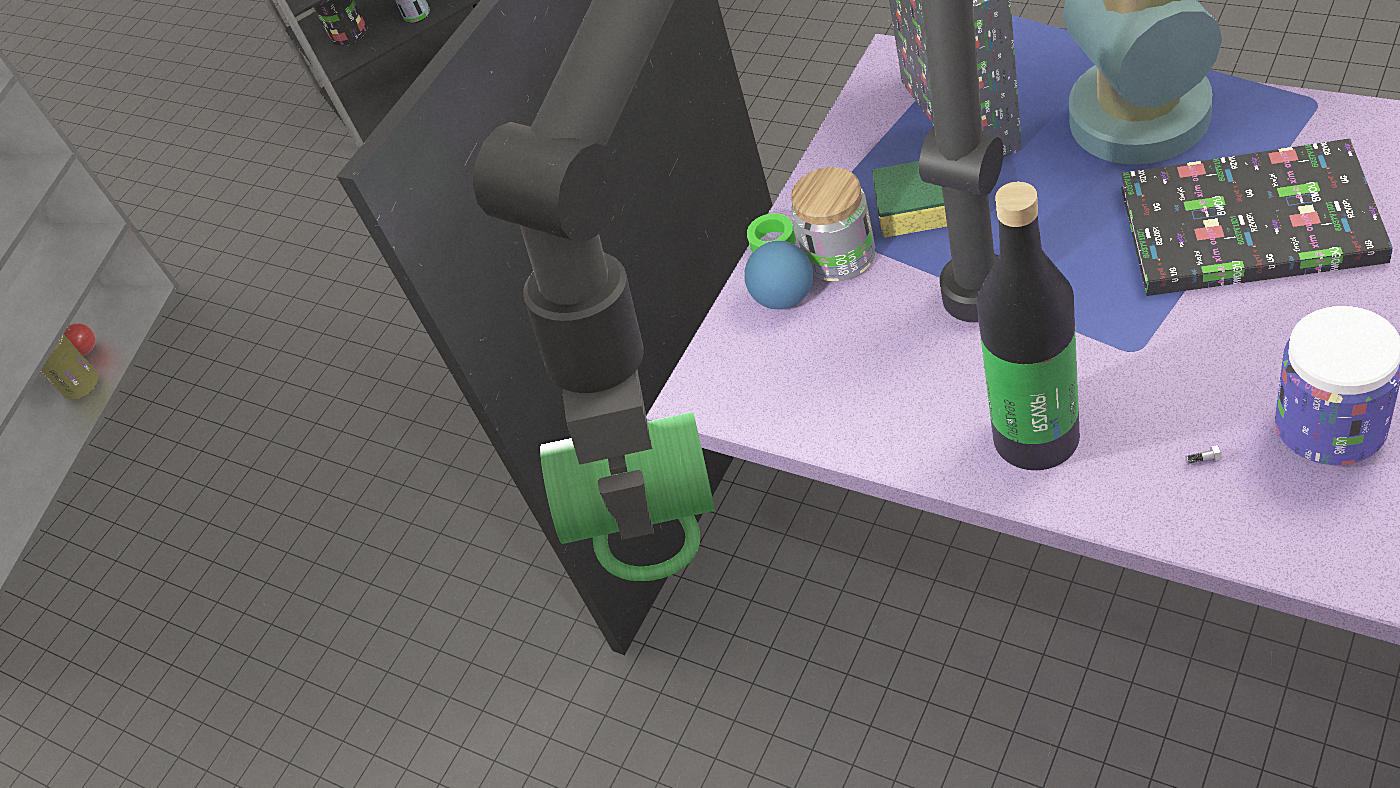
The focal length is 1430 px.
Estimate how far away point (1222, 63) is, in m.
2.401
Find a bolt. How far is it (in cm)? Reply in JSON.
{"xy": [1205, 455], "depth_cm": 121.9}
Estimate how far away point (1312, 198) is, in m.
1.349
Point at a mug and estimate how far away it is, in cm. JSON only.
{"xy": [665, 490], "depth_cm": 90.7}
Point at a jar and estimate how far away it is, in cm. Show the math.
Location: (1338, 385)
Edges: (1329, 464), (1349, 306)
Apparent size = sqrt((1349 - 1329)^2 + (464 - 306)^2) = 159 px
Actual size: about 13.2 cm
Distance = focal length * actual size / apparent size = 1430 * 13.2 / 159 = 118.7 cm
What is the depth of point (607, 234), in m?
1.672
